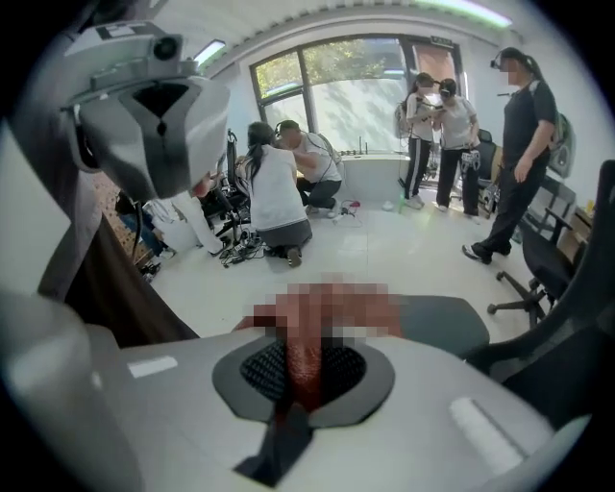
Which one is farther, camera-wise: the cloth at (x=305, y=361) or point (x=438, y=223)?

Point (x=438, y=223), by depth.

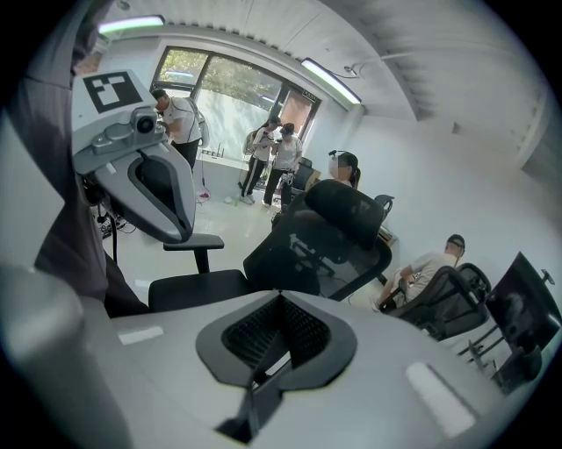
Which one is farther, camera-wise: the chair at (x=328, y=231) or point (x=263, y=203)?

Point (x=263, y=203), by depth.

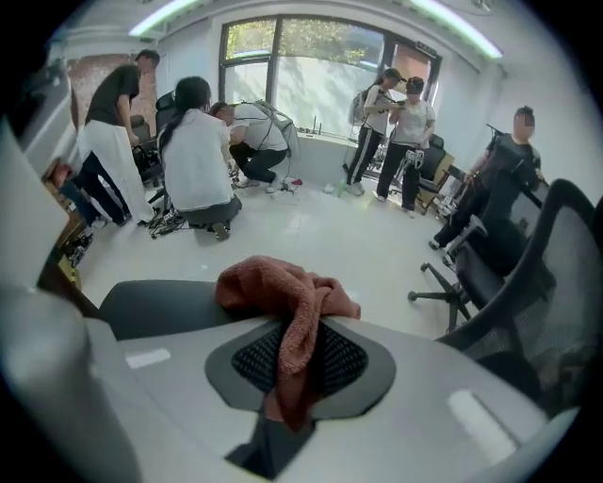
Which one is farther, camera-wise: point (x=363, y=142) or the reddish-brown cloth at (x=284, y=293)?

Point (x=363, y=142), by depth.

